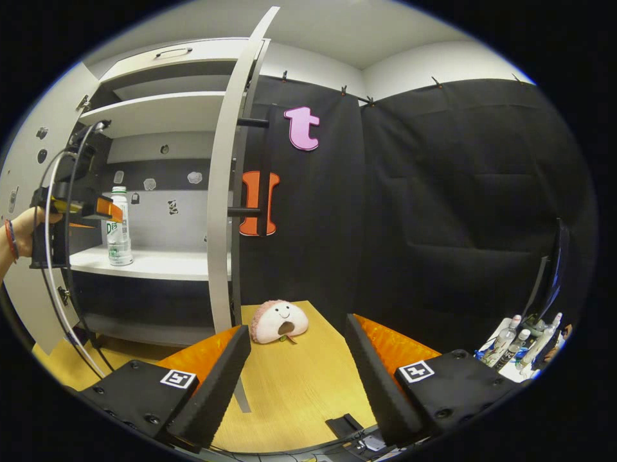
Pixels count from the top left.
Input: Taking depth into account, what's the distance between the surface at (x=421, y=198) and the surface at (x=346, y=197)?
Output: approx. 38.7 cm
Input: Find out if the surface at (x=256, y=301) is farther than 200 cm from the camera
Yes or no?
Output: no
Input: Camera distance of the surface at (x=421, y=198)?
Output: approx. 86.4 cm
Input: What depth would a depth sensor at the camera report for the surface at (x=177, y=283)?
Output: approx. 63.6 cm
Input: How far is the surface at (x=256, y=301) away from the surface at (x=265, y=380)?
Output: approx. 50.7 cm
